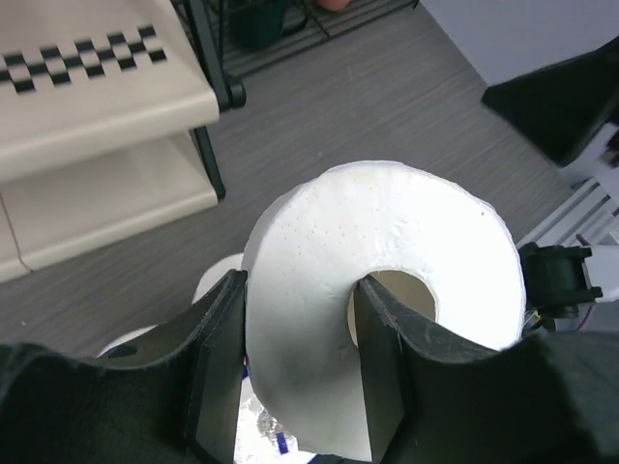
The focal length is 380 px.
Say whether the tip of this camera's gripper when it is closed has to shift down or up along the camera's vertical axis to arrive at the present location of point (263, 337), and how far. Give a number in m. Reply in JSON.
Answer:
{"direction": "down", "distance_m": 0.018}

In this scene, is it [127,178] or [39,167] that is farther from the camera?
[127,178]

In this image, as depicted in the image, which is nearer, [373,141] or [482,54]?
[373,141]

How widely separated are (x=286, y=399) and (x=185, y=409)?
7.3 centimetres

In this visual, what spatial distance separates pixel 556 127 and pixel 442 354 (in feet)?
0.747

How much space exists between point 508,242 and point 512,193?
1.859ft

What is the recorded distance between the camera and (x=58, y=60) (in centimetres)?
28.4

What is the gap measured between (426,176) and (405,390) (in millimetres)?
85

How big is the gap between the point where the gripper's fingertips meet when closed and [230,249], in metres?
0.366

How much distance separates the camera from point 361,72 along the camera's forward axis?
0.636 metres

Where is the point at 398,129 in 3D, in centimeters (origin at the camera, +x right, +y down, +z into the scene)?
(14.5, -17.2, 62.0)

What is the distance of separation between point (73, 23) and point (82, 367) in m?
0.351

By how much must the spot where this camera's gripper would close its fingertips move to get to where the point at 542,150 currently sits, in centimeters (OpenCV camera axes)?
(15.5, -7.3, 9.8)

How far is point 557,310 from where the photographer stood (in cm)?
45.8

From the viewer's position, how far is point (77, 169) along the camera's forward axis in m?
0.461

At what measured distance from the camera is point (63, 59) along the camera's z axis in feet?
0.936

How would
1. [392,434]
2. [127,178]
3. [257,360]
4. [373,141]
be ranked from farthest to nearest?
[373,141] > [127,178] > [257,360] > [392,434]

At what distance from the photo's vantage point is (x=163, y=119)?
29.2 cm

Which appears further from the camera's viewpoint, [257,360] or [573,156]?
[573,156]

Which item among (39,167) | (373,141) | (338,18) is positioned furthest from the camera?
(338,18)

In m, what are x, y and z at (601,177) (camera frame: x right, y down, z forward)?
(0.520, -0.102, 0.672)

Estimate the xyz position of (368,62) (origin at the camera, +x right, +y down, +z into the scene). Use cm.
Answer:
(9.8, -29.4, 64.6)

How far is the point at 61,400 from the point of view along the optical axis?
1.56 inches

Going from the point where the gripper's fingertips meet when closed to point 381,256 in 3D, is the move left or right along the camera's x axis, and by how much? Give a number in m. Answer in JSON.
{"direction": "right", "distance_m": 0.029}

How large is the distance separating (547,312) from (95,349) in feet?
1.788

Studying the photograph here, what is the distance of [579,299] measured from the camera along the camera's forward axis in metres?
0.431

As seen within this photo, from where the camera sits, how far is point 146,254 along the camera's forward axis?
18.71 inches
